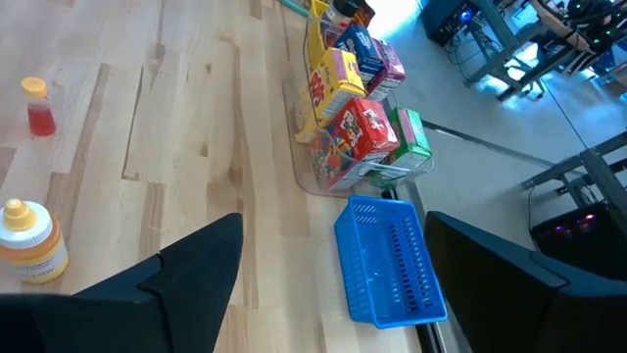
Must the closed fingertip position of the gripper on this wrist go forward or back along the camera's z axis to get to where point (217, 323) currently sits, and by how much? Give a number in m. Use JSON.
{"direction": "back", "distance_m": 0.024}

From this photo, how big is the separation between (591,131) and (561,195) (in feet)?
4.863

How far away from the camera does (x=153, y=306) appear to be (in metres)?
0.056

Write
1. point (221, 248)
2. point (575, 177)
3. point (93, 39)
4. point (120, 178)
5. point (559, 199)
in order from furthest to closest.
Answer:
point (559, 199), point (575, 177), point (93, 39), point (120, 178), point (221, 248)

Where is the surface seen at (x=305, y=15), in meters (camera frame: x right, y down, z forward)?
(-0.014, -0.337, 0.674)

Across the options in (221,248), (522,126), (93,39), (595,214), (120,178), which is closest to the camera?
(221,248)

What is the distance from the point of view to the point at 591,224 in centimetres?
210.5

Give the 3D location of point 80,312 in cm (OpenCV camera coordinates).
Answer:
(-3.0, 1.8, 4.1)

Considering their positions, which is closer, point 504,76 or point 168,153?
point 168,153

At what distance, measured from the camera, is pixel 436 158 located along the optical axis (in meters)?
2.285

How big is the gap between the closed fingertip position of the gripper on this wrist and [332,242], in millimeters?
322

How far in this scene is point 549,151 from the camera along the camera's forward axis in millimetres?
3359

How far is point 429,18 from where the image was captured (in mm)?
3405

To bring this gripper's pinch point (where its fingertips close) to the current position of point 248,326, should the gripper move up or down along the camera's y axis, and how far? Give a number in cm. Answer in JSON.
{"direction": "down", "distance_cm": 13.4}

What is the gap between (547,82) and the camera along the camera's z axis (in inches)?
155.87

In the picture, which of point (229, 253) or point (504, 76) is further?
point (504, 76)

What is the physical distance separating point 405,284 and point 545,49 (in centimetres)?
370.7

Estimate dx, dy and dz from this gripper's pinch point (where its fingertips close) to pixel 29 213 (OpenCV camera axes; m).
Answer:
(-0.184, 0.005, 0.085)

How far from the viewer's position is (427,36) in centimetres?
339.6

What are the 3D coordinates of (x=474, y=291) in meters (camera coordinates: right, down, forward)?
(0.042, 0.030, 0.081)

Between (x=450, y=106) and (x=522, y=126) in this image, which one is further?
(x=522, y=126)

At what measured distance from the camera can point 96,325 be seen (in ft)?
0.142

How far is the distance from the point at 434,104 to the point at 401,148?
8.275 feet

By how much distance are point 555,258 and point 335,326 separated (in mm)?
2578

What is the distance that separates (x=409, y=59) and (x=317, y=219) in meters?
2.839

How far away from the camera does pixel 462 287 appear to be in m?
0.086

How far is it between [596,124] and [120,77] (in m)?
5.258
